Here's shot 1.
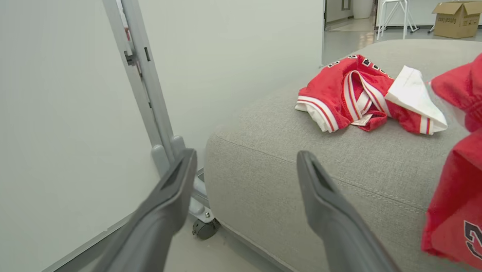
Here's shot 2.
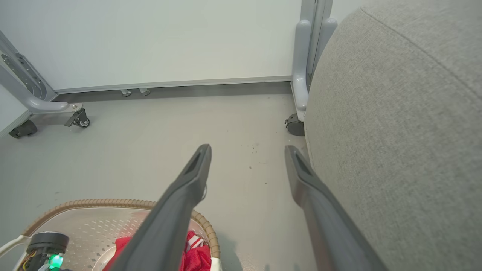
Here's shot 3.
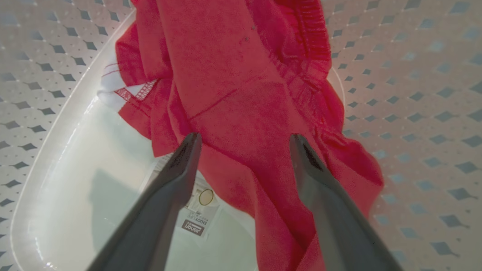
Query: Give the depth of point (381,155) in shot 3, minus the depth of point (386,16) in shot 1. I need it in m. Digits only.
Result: -3.31
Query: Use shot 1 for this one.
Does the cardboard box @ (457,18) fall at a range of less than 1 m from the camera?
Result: no
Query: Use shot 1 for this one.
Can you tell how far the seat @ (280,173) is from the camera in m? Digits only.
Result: 0.42
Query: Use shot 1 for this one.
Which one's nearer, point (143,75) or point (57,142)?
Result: point (57,142)
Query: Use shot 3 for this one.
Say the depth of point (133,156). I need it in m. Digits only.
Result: 0.17
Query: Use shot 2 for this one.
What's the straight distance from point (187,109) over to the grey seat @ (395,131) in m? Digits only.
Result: 0.61
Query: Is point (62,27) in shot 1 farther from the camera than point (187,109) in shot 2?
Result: no
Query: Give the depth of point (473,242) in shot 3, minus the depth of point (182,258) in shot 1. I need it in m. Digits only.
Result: -0.55
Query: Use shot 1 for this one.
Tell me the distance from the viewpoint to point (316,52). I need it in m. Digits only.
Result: 1.28
